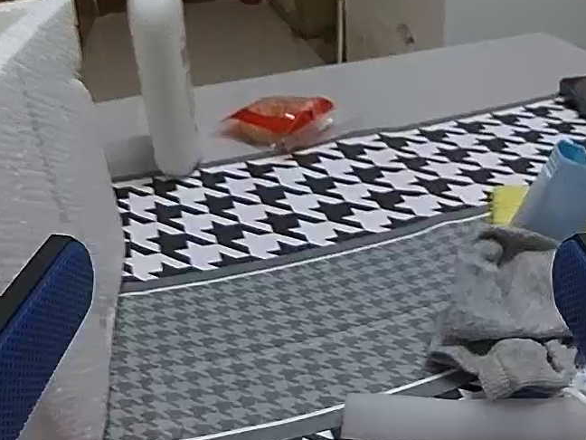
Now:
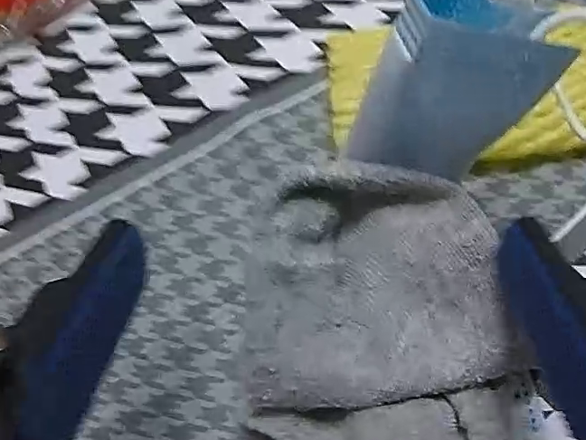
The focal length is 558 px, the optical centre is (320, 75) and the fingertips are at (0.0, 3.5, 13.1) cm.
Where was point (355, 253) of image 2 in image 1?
[507, 272]
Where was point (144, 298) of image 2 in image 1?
[372, 299]
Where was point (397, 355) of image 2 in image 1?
[524, 317]
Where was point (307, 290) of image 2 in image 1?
[484, 281]
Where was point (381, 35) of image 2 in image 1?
[524, 189]
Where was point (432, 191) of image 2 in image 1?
[549, 245]
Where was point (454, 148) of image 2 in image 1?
[562, 228]
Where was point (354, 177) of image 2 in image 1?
[513, 231]
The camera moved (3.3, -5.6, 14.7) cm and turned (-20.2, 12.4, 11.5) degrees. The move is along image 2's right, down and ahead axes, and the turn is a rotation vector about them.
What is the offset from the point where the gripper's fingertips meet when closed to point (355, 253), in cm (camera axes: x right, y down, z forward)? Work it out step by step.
Same point in image 1: (507, 272)
Lens distortion: large, but it mostly cancels out here
Without the rotation = (507, 272) rotated by (20.2, -12.4, -11.5) degrees = (387, 39)
Parallax in y = 39 - 253 = -214 px
Pixels from centre = 39 - 75 = -36 px
Depth = (focal length * move down - pixels from centre * move ahead) / parallax = (558 * (-5.6) - (-36) * 14.7) / (-214) = (-3124.8 - (-529.2)) / (-214) = -2595.6 / (-214) = 12.1 cm
Right of the camera = (x - centre x) * depth / focal length = (355 - 320) * 12.1 / 558 = 0.8 cm
Down from the camera = (y - centre y) * depth / focal length = (253 - 75) * 12.1 / 558 = 3.9 cm
From the fingertips = (right, down, depth) - fingertips = (0.8, 3.9, 12.1) - (0.0, 3.5, 13.1) = (0.8, 0.4, -1.0) cm
Would the fingertips close on that exact spot? yes
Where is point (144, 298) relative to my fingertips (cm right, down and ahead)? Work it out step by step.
Same point in image 1: (372, 299)
Lens distortion: large, but it mostly cancels out here
Without the rotation = (372, 299) rotated by (20.2, -12.4, -11.5) degrees = (272, 90)
Parallax in y = 90 - 298 = -208 px
Pixels from centre = 90 - 75 = 15 px
Depth = (focal length * move down - pixels from centre * move ahead) / parallax = (558 * (-5.6) - 15 * 14.7) / (-208) = (-3124.8 - 220.5) / (-208) = -3345.3 / (-208) = 16.1 cm
Right of the camera ≈ -5.6 cm
Down from the camera ≈ 7.1 cm
From the fingertips = (right, down, depth) - fingertips = (-5.6, 7.1, 16.1) - (0.0, 3.5, 13.1) = (-5.6, 3.6, 3.0) cm
Would the fingertips close on that exact spot? no
